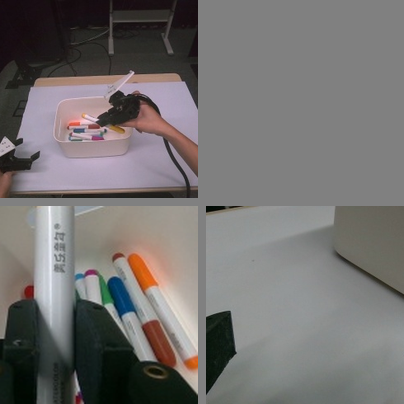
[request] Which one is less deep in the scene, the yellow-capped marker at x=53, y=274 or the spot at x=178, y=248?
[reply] the yellow-capped marker at x=53, y=274
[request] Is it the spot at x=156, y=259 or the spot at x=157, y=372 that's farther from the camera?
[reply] the spot at x=156, y=259
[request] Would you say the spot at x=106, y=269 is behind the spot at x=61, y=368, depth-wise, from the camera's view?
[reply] yes
